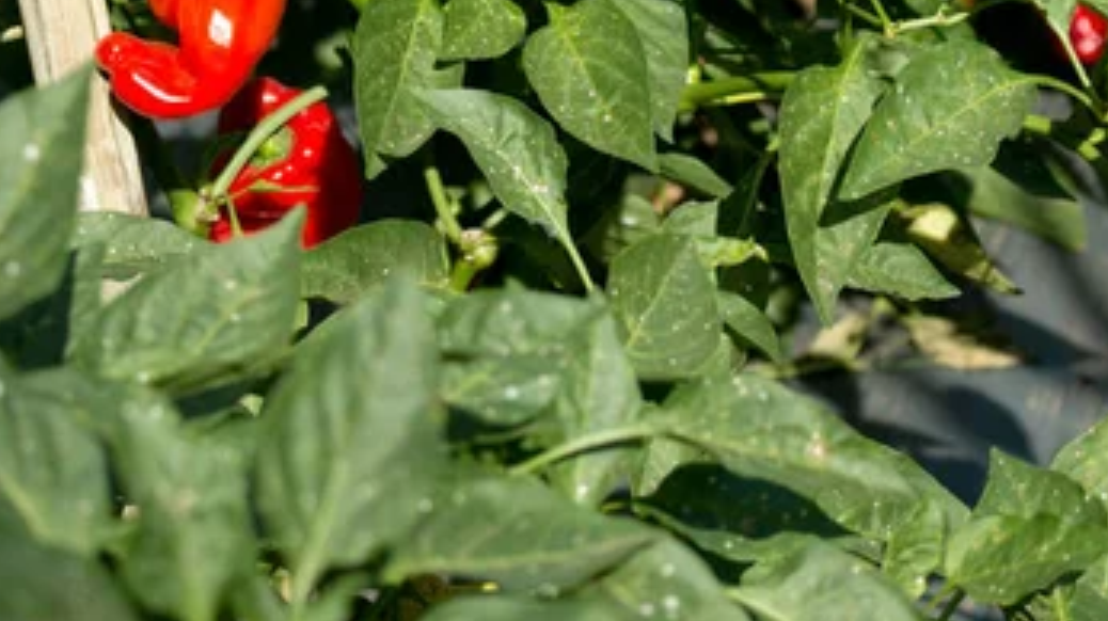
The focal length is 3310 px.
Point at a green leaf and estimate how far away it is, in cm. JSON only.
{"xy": [802, 452], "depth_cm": 98.9}
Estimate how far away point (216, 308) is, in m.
0.938
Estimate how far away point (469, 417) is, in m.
0.947
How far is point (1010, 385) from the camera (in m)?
1.666
